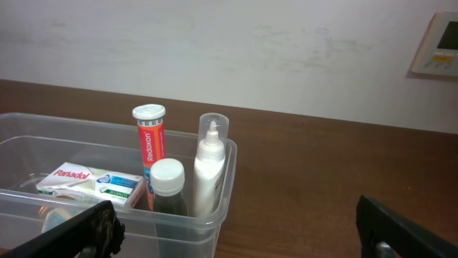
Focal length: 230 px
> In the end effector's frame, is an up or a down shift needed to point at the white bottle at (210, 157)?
down
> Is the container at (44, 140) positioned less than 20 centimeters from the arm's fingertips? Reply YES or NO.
NO
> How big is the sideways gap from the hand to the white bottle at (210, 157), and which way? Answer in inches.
0.7 inches to the left
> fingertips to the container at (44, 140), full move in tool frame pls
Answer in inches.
10.2 inches to the left / 3.1 inches down / 8.4 inches forward
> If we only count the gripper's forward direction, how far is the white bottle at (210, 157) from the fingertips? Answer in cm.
13.3 centimeters
